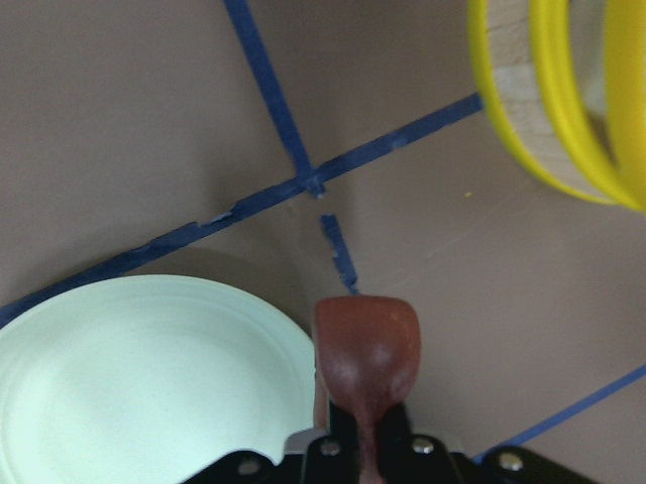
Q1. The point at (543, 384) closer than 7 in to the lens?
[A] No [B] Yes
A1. A

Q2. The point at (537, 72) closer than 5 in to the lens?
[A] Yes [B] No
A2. B

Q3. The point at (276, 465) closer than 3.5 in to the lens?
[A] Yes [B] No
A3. B

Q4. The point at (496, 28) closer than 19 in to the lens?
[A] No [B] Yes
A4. B

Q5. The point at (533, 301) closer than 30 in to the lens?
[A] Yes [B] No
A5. A

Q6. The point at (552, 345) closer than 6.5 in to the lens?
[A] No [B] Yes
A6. A

